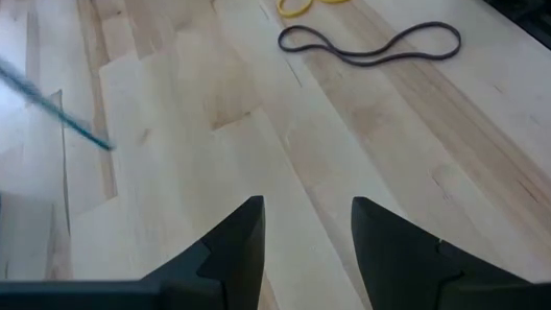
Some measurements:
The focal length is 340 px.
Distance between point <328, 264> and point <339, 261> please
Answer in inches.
0.3 inches
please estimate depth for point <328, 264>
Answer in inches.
7.8 inches
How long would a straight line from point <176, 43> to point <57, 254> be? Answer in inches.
8.2 inches
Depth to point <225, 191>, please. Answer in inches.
9.4 inches
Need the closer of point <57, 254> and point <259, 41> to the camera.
point <57, 254>
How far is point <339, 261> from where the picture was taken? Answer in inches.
7.7 inches
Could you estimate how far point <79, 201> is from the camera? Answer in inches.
10.6 inches
